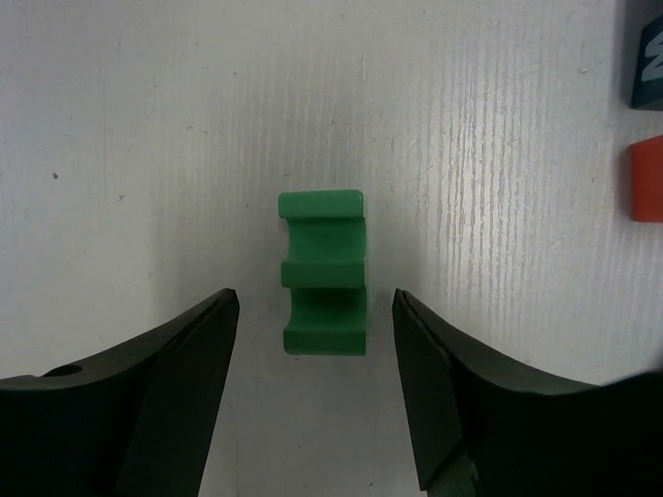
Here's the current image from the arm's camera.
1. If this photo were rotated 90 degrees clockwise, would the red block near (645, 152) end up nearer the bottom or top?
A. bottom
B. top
A.
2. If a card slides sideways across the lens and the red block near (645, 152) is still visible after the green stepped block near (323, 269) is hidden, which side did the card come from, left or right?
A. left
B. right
A.
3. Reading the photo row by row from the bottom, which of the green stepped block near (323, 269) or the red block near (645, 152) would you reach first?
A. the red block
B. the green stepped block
B.
